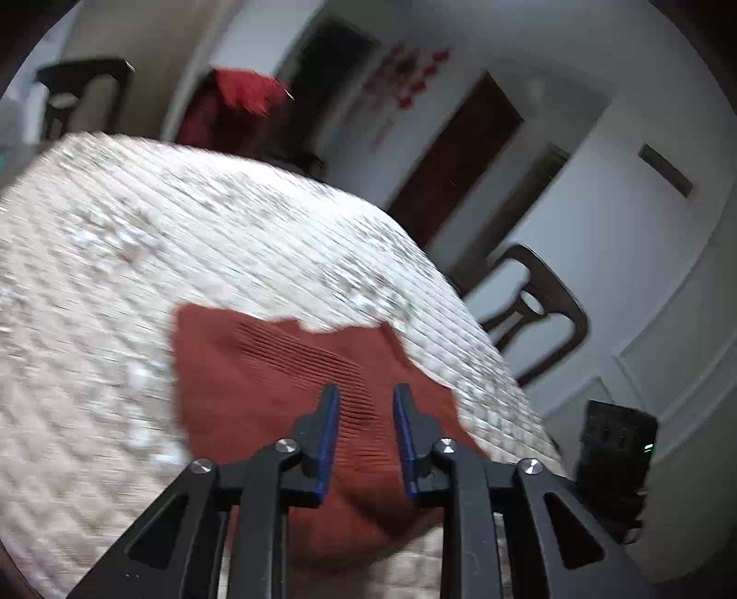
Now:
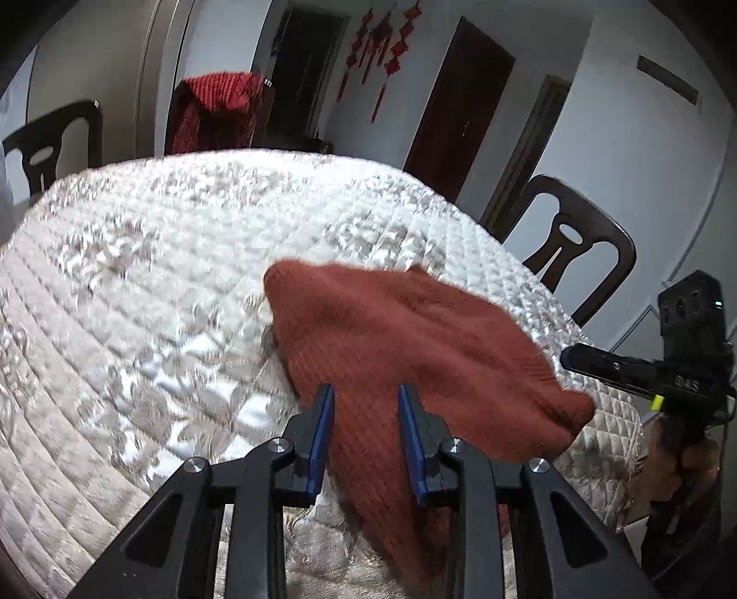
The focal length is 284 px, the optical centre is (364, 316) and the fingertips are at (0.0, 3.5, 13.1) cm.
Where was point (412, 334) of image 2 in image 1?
[372, 387]
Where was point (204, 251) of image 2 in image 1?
[211, 263]
